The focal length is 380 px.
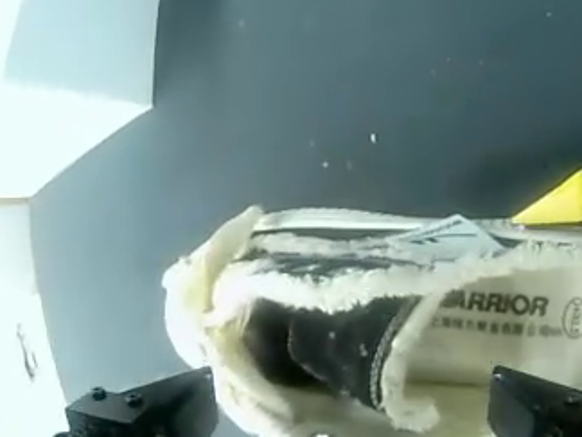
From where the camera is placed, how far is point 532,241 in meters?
0.108

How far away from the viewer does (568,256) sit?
0.333 feet

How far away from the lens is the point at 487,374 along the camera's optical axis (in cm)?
13.9

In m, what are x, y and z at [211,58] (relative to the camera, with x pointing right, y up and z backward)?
(-0.064, 0.121, -0.268)

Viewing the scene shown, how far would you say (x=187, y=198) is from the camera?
27.9 centimetres

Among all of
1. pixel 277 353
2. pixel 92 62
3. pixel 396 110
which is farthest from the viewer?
pixel 92 62

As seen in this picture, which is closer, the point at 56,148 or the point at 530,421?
the point at 530,421

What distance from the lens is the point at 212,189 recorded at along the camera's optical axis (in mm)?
264

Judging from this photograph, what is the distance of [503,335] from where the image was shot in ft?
0.451

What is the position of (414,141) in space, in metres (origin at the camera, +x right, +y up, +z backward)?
(0.062, 0.040, -0.185)

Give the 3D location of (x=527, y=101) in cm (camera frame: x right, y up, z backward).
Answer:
(11.2, 5.9, -15.2)

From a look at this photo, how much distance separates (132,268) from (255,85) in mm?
198

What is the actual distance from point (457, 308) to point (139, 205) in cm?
26.8

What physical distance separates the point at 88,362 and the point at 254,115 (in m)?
0.373

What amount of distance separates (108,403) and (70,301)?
42.8cm

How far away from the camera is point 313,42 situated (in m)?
0.219

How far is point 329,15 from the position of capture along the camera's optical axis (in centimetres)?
21.3

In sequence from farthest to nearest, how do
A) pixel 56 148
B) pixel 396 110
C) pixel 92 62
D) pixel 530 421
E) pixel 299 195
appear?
1. pixel 56 148
2. pixel 92 62
3. pixel 299 195
4. pixel 396 110
5. pixel 530 421

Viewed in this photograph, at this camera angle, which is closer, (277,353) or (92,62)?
(277,353)

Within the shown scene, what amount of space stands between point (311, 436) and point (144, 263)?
239 millimetres

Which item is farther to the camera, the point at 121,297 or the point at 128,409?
the point at 121,297

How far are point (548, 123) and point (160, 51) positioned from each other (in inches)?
12.02

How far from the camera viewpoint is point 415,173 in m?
0.185
